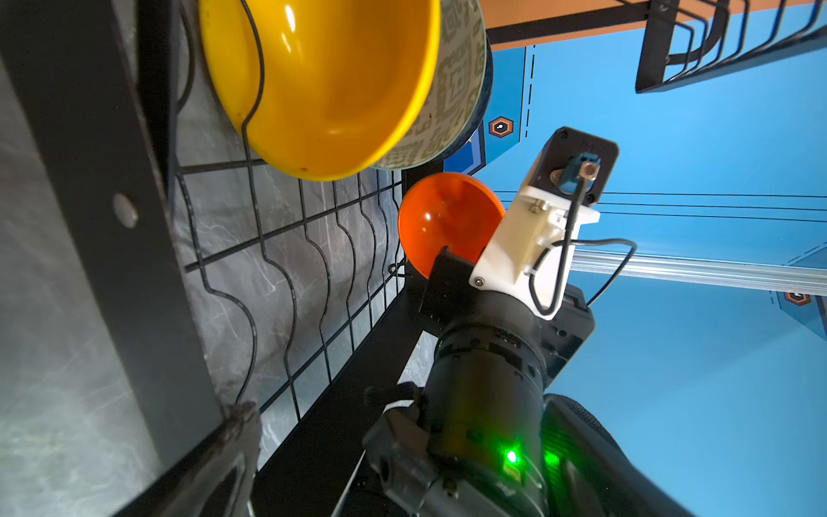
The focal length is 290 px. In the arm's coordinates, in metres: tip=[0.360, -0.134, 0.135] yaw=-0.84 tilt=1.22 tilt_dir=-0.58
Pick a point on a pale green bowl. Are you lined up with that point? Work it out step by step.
Pale green bowl: pixel (451, 89)
Where the gripper would land if it went straight down: (156, 349)
Offset right in the picture ≈ 0.129 m
Offset up in the picture ≈ 0.126 m
Picture right, in the arm's axes = (cos(yaw), sin(yaw)) = (cos(-0.84), sin(-0.84)) = (0.667, -0.745)
Picture up, in the arm's axes = (-sin(yaw), cos(yaw)) = (0.745, 0.667)
Move = offset right × picture right + offset up × picture up = 0.129 × (0.667, -0.745) + 0.126 × (0.745, 0.667) = (0.180, -0.012) m
New position = tip + move = (0.360, -0.134) + (0.180, -0.012) = (0.540, -0.146) m
Distance to move = √(0.180² + (-0.012)²) = 0.180 m
Lined up (within 0.02 m)? 0.180 ≥ 0.02, so no
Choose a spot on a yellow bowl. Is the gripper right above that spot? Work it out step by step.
Yellow bowl: pixel (330, 85)
Where the gripper would land if it went straight down: (156, 349)
Offset right in the picture ≈ 0.058 m
Offset up in the picture ≈ 0.114 m
Picture right, in the arm's axes = (cos(yaw), sin(yaw)) = (cos(-0.84), sin(-0.84)) = (0.667, -0.745)
Picture up, in the arm's axes = (-sin(yaw), cos(yaw)) = (0.745, 0.667)
Move = offset right × picture right + offset up × picture up = 0.058 × (0.667, -0.745) + 0.114 × (0.745, 0.667) = (0.124, 0.033) m
New position = tip + move = (0.360, -0.134) + (0.124, 0.033) = (0.484, -0.101) m
Distance to move = √(0.124² + 0.033²) = 0.128 m
Lined up (within 0.02 m)? 0.128 ≥ 0.02, so no
